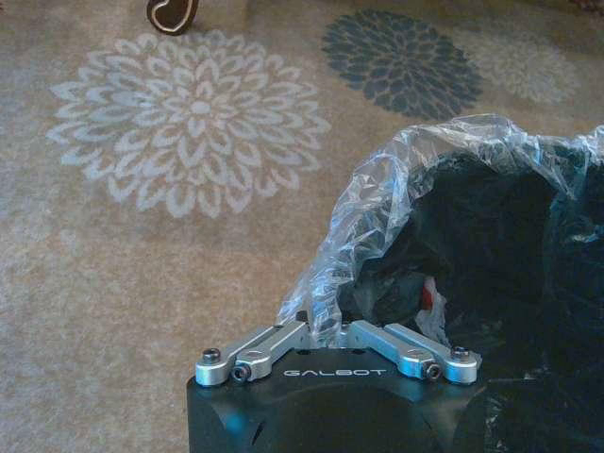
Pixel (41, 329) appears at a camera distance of 42.3 centimeters.
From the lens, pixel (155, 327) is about 45.0 centimeters away.
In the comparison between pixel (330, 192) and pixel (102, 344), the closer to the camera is pixel (102, 344).
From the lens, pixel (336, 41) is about 82.0 centimeters away.
